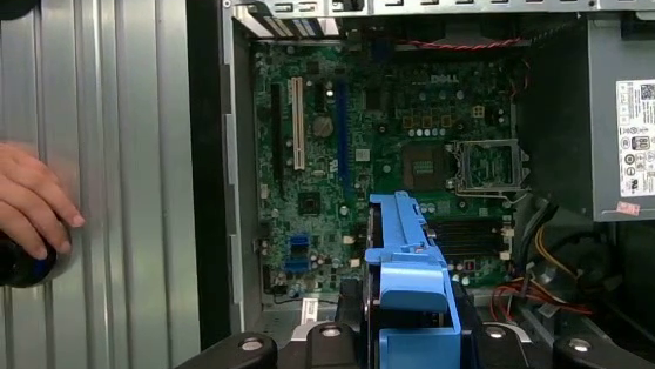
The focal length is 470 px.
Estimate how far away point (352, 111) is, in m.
0.44
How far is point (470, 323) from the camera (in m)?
0.12
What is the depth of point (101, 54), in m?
0.45
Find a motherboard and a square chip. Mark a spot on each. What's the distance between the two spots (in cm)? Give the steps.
Motherboard: at (353, 125), depth ≈ 44.3 cm
Square chip: at (424, 160), depth ≈ 44.5 cm
Offset across the image ≈ 7.5 cm
Depth offset = 44.5 − 44.3 = 0.2 cm
Total distance = √(offset across the image² + depth offset²) = √(7.5² + 0.2²) = 7.5 cm
